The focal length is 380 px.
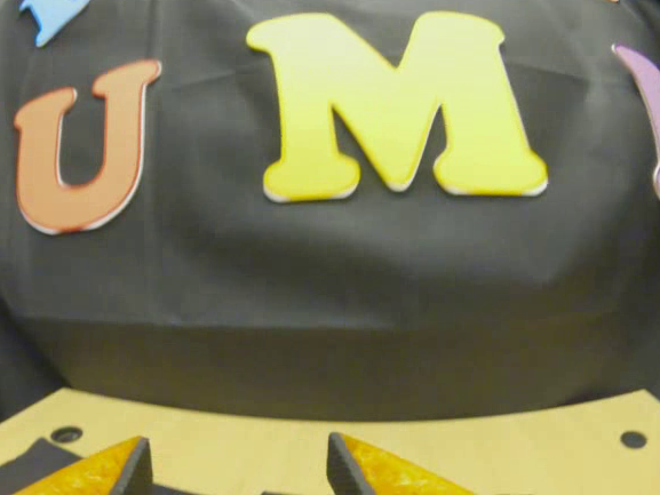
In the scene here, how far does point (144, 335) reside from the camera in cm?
48.4

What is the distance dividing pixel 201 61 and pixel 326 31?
7.72 inches

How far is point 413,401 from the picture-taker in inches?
19.63

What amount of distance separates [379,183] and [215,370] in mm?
377

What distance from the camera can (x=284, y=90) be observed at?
0.449m

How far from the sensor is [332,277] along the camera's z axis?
465mm

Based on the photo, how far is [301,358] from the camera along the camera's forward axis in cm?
48.3

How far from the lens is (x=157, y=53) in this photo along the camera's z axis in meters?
0.484

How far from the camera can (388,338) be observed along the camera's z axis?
47.7cm

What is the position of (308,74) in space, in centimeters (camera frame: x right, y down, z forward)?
(-1.4, -26.2, 44.3)

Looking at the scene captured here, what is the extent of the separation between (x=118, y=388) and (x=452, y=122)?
70.4 centimetres

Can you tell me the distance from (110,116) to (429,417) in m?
0.746

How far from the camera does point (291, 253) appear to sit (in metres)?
0.464

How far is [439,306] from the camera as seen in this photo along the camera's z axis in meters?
0.469

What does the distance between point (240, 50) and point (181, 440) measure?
0.662 meters

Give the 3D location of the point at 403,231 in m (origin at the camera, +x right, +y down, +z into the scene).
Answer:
(0.092, -0.024, 0.454)

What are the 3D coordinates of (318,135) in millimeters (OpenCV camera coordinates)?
(-8, -162, 449)

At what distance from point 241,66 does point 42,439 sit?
703 mm
